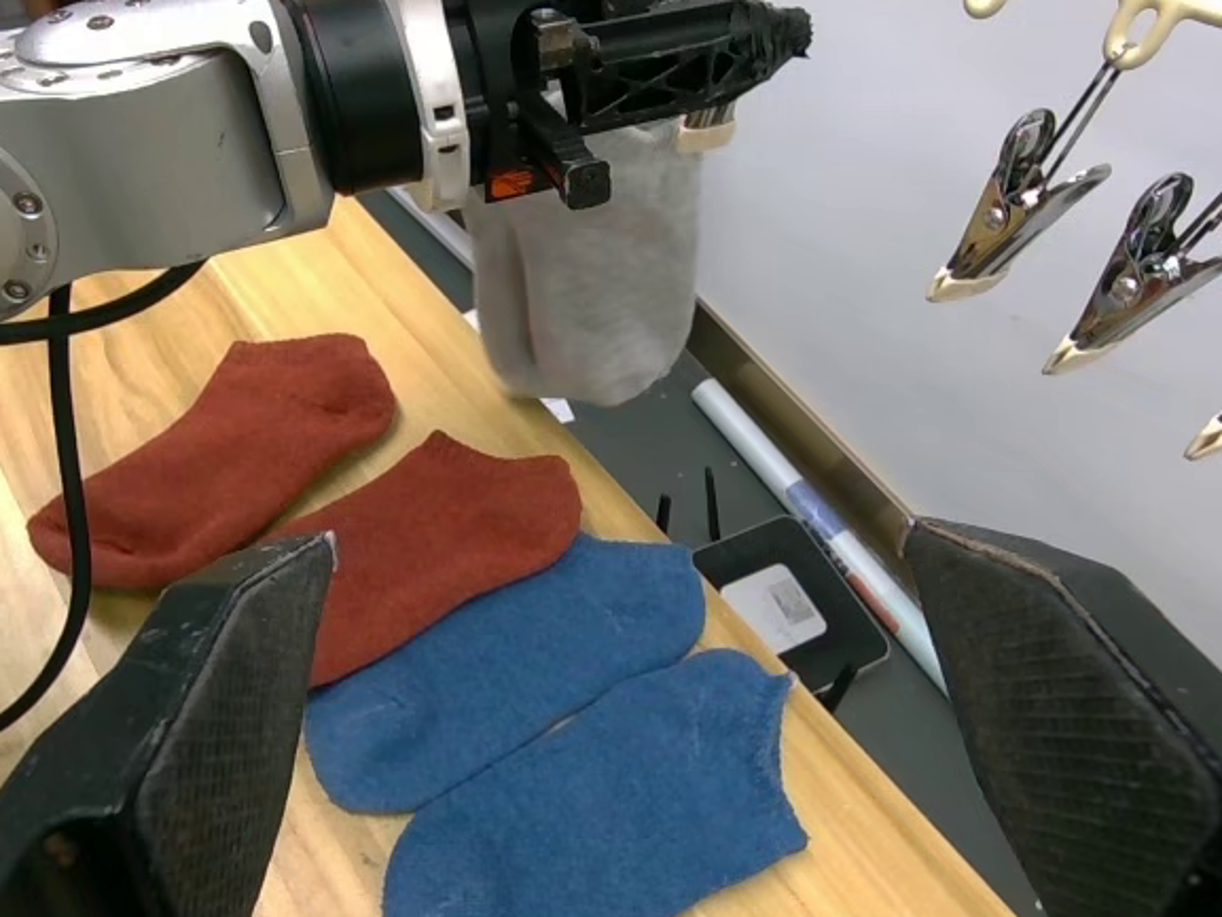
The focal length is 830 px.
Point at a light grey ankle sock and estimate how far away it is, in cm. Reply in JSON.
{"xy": [587, 276], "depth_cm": 33.1}
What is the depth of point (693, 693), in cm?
33.0
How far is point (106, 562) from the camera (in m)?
0.329
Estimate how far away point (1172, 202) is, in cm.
17.3
